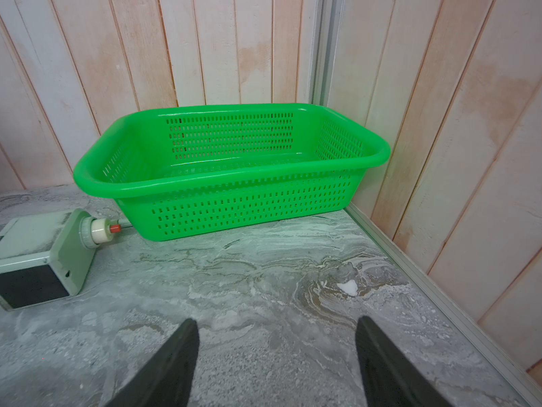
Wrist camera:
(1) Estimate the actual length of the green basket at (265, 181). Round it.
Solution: About 0.35 m.
